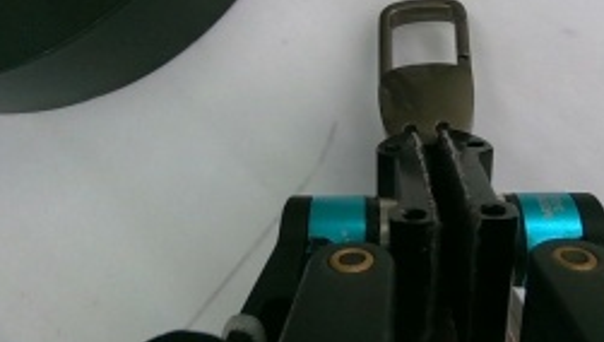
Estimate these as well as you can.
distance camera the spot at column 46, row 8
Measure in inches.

5.8

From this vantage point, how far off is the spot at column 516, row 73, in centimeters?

12.6

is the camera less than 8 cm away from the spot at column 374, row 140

No

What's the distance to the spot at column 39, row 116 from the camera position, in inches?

5.7

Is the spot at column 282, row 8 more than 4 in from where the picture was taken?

Yes

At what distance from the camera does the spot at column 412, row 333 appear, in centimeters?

7.9

